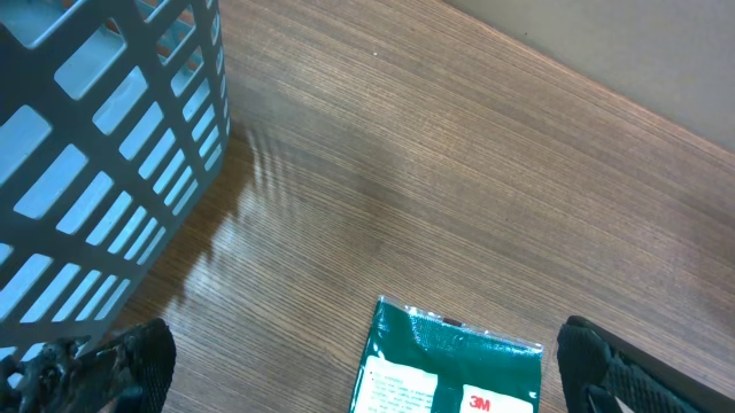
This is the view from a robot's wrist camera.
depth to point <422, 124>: 36cm
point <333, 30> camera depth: 38cm
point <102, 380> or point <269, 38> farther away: Point <269, 38>
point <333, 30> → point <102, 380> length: 38cm
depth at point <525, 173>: 36cm
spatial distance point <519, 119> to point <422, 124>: 10cm
